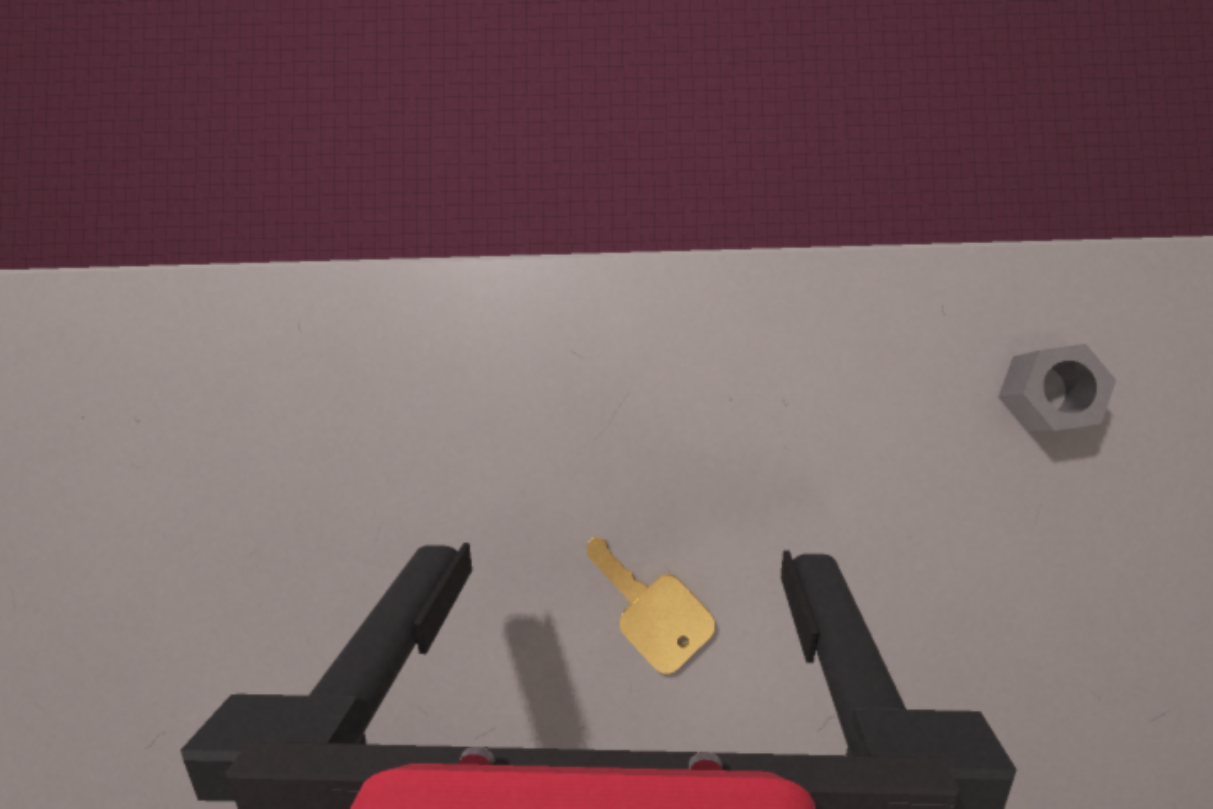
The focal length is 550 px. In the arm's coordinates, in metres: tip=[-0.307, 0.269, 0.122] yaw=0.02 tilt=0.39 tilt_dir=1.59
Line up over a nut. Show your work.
Nut: pixel (1077, 381)
Spot straight below the gripper: (633, 537)
Offset right in the image ≈ 0.145 m
Offset up in the image ≈ 0.054 m
Image right, in the arm's axes = (cos(yaw), sin(yaw)) = (cos(0.02), sin(0.02)) = (1.000, 0.020)
Image up, in the arm's axes = (-sin(yaw), cos(yaw)) = (-0.020, 1.000)
Move = offset right × image right + offset up × image up = 0.145 × (1.000, 0.020) + 0.054 × (-0.020, 1.000) = (0.144, 0.057) m
New position = tip + move = (-0.307, 0.269) + (0.144, 0.057) = (-0.163, 0.326) m
Length of the move = √(0.144² + 0.057²) = 0.155 m
Lined up to begin with (within 0.02 m)? 0.155 ≥ 0.02, so no
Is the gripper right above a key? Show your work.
Key: pixel (656, 612)
Spot straight below the gripper: (633, 537)
Offset right in the image ≈ 0.008 m
Offset up in the image ≈ -0.024 m
Image right, in the arm's axes = (cos(yaw), sin(yaw)) = (cos(0.02), sin(0.02)) = (1.000, 0.020)
Image up, in the arm's axes = (-sin(yaw), cos(yaw)) = (-0.020, 1.000)
Move = offset right × image right + offset up × image up = 0.008 × (1.000, 0.020) + (-0.024) × (-0.020, 1.000) = (0.008, -0.024) m
New position = tip + move = (-0.307, 0.269) + (0.008, -0.024) = (-0.299, 0.245) m
Length of the move = √(0.008² + (-0.024)²) = 0.025 m
Lined up (within 0.02 m)? 0.025 ≥ 0.02, so no
